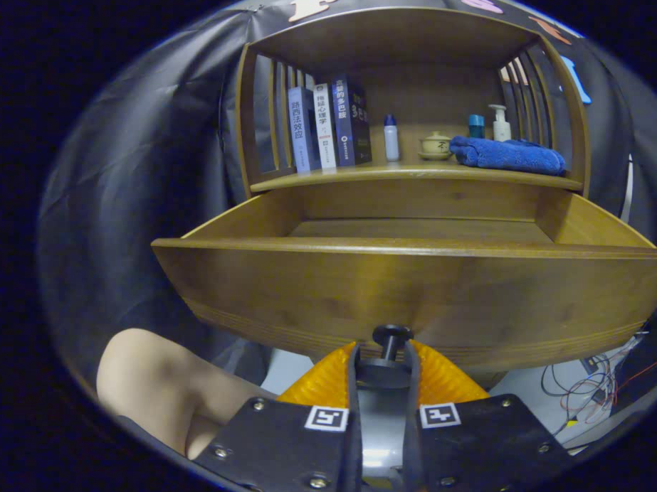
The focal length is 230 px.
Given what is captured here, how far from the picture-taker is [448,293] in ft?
0.376

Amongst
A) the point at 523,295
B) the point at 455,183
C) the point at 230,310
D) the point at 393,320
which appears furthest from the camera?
the point at 455,183

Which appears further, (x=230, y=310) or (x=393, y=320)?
(x=230, y=310)

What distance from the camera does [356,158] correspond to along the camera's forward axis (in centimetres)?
48.0

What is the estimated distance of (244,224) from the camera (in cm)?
32.4

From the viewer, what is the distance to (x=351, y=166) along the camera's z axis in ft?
1.494

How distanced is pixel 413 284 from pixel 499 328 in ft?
0.239

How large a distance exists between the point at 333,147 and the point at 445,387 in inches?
20.38

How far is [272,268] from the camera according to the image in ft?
0.496

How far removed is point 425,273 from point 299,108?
1.650 ft

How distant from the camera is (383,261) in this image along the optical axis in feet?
0.397

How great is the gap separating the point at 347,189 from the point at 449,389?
0.420 meters

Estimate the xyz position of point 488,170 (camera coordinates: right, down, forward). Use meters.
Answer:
(0.218, -0.131, 0.257)

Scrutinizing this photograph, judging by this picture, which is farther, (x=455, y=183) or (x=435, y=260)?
(x=455, y=183)

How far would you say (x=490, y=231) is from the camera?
31.3 cm

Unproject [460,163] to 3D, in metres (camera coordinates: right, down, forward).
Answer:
(0.228, -0.179, 0.347)

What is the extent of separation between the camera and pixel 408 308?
128 millimetres

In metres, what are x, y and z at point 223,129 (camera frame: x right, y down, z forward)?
(-0.376, -0.436, 0.625)

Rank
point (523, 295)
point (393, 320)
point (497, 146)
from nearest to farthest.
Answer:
1. point (523, 295)
2. point (393, 320)
3. point (497, 146)

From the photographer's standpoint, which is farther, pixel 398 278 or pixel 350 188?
pixel 350 188

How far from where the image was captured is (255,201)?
0.349 meters

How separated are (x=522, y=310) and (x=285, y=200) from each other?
414 mm

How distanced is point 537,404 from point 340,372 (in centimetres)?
40.0
